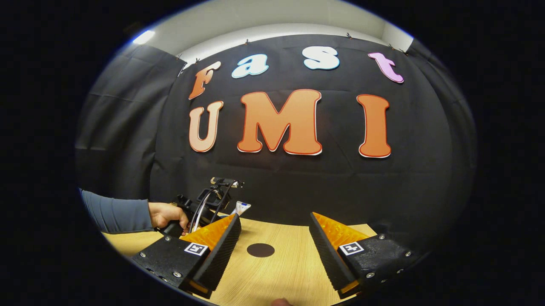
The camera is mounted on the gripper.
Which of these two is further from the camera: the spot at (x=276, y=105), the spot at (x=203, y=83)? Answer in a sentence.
Between the spot at (x=203, y=83) and the spot at (x=276, y=105), the one that lies farther from the camera is the spot at (x=203, y=83).
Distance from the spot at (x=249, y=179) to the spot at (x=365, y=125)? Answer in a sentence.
A straight line from the spot at (x=365, y=125) to the spot at (x=249, y=179) would be 536 mm long.
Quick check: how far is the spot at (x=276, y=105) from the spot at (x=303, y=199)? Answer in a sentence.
Taking depth into account, the spot at (x=276, y=105) and the spot at (x=303, y=199) are 445 mm apart.
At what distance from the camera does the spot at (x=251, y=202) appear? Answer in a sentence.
The distance between the lens and the spot at (x=251, y=202) is 576 mm.
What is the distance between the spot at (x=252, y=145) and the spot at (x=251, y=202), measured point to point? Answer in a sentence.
Going straight from the spot at (x=252, y=145) to the spot at (x=251, y=202) covers 282 mm.
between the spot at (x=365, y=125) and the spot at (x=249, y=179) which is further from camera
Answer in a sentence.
Of the spot at (x=365, y=125) and the spot at (x=249, y=179), the one with the larger depth is the spot at (x=249, y=179).
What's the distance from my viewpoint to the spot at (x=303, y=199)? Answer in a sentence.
Seen from the camera, the spot at (x=303, y=199) lies at a depth of 511 mm.
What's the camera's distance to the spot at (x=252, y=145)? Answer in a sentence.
The spot at (x=252, y=145) appears at a camera distance of 558 mm.
